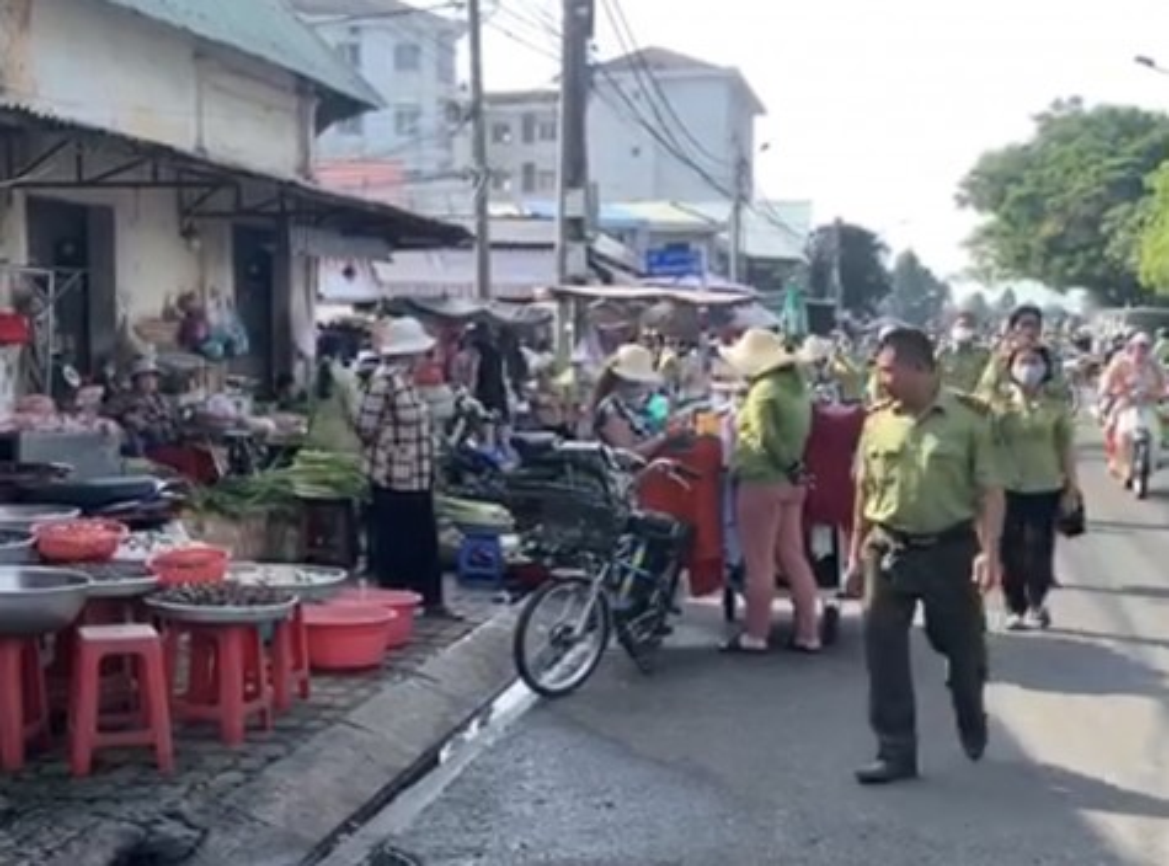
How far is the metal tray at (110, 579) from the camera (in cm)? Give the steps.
Edge pixels: (74, 566), (157, 586)
Actual size ≈ 36.7 cm
Apparent size = √((157 - 74)² + (586 - 566)²) = 85 px
Focal length ≈ 1710 px
Depth = focal length × actual size / apparent size = 1710 × 36.7 / 85 = 738.3 cm
